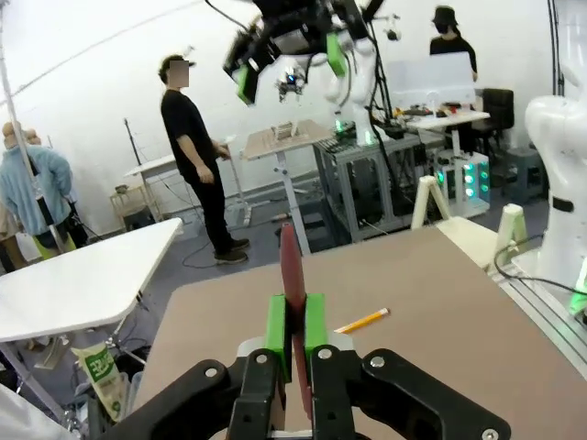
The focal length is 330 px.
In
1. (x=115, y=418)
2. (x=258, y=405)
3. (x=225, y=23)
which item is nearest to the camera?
(x=258, y=405)

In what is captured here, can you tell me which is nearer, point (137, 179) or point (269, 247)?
point (269, 247)

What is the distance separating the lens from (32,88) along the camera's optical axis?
311.6 cm

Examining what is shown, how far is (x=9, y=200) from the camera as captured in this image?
1.82 meters

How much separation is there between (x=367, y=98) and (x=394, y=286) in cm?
171.8

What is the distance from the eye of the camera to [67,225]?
7.949 feet

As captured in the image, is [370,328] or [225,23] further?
[225,23]

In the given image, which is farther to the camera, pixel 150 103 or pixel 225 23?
pixel 150 103

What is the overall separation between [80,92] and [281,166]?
3.14 meters

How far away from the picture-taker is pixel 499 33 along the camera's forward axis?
2.79m

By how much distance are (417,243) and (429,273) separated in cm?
11.0

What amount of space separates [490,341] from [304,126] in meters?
2.53

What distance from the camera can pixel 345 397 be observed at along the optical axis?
90 millimetres

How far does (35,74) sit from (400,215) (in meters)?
4.67

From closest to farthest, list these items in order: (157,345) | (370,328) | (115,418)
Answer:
(370,328), (157,345), (115,418)

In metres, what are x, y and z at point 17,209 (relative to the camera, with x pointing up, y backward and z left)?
(0.143, -1.878, 2.098)

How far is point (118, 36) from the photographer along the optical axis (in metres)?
3.11

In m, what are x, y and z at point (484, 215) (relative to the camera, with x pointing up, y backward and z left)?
(0.101, -2.401, -1.527)

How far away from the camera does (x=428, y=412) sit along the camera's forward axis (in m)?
0.08

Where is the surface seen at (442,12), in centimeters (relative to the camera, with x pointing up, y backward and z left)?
(168.7, -203.2, -114.3)

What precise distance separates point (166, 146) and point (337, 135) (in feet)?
7.38

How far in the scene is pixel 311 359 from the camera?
11.0cm

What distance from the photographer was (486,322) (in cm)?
41.6
